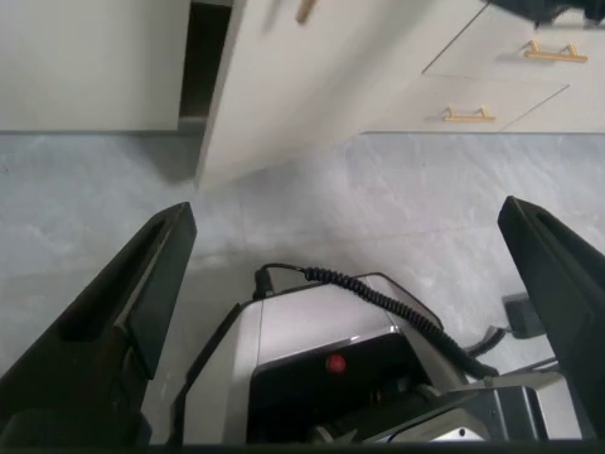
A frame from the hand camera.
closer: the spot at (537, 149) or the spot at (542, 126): the spot at (542, 126)
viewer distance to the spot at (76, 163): 0.79 m
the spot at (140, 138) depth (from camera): 0.83 m
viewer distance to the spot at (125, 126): 0.71 m
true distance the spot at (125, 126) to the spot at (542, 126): 1.02 m
